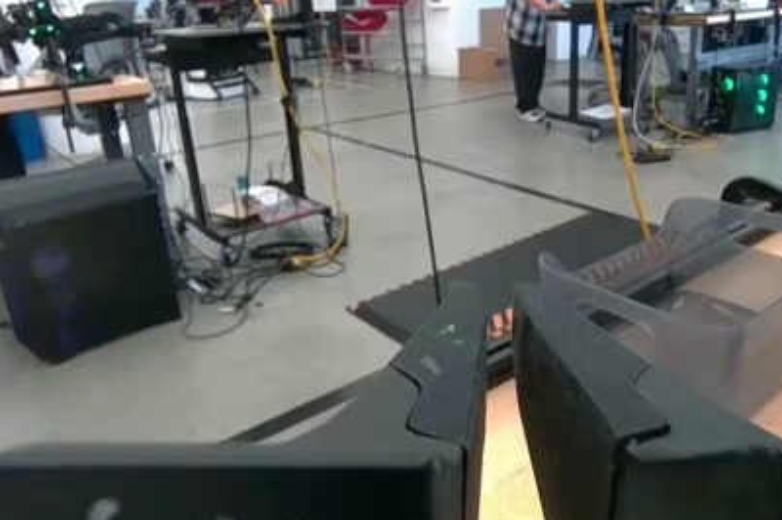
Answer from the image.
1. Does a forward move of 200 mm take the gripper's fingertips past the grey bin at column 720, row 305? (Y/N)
N
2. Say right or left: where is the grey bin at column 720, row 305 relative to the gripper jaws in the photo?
right
